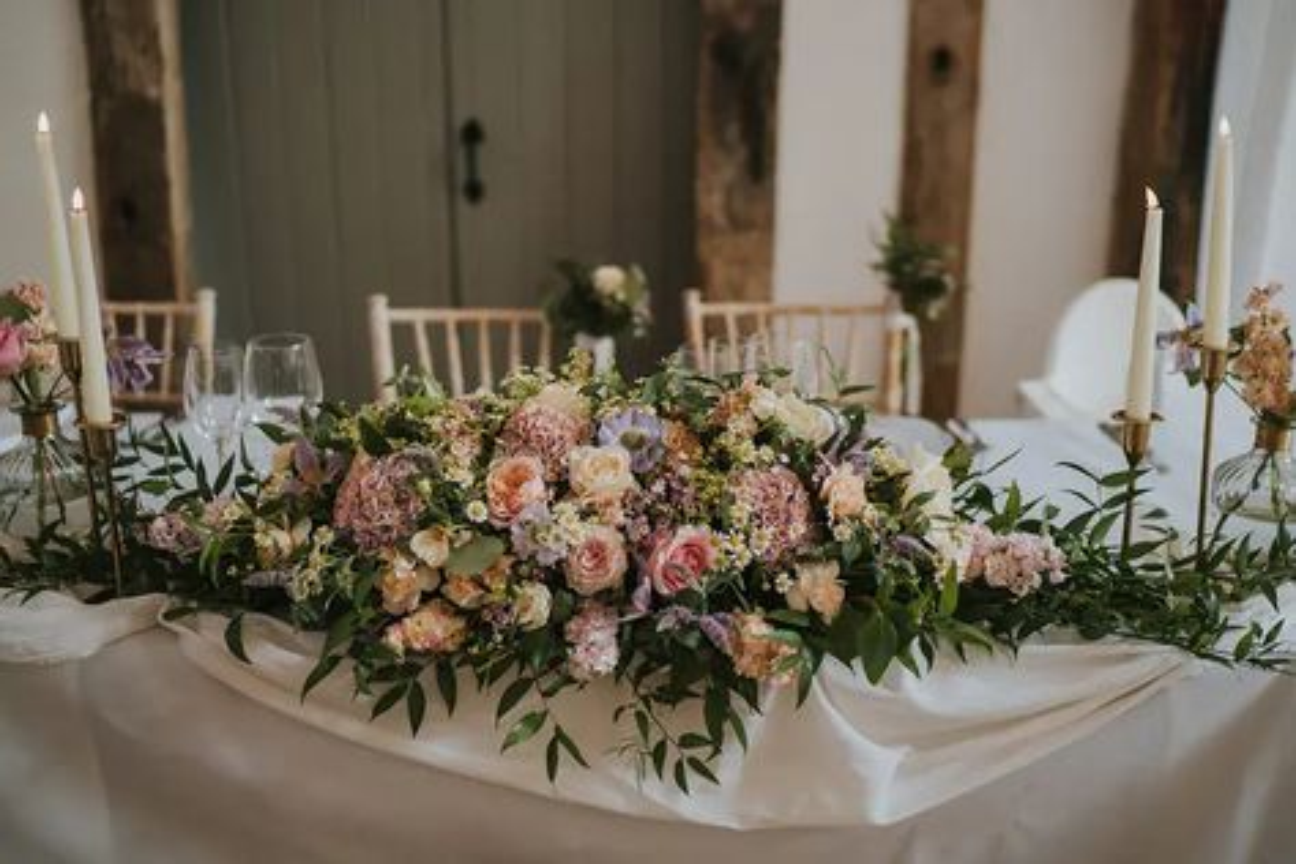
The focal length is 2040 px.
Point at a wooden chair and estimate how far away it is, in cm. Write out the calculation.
Pixel: (818, 332)
Edges: (684, 318), (917, 362)
Size in the image = sqrt((917 - 684)^2 + (362 - 318)^2) = 237 px
Actual size: about 42.2 cm
Depth = focal length * actual size / size in the image = 2040 * 42.2 / 237 = 363.2 cm
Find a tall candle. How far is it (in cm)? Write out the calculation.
Pixel: (88, 318)
Edges: (77, 190), (99, 422)
Size in the image = sqrt((99 - 77)^2 + (422 - 190)^2) = 233 px
Actual size: about 23.5 cm
Depth = focal length * actual size / size in the image = 2040 * 23.5 / 233 = 205.8 cm
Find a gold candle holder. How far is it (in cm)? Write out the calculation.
Pixel: (1207, 433)
Edges: (1198, 564), (1215, 348)
Size in the image = sqrt((1215 - 1198)^2 + (564 - 348)^2) = 217 px
Actual size: about 22.5 cm
Depth = focal length * actual size / size in the image = 2040 * 22.5 / 217 = 211.5 cm
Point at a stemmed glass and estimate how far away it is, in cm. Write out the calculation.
Pixel: (214, 392)
Edges: (211, 345), (220, 463)
Size in the image = sqrt((220 - 211)^2 + (463 - 345)^2) = 118 px
Actual size: about 14.1 cm
Depth = focal length * actual size / size in the image = 2040 * 14.1 / 118 = 243.8 cm
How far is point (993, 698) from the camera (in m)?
2.048
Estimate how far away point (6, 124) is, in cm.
436.4
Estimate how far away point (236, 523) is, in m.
2.059
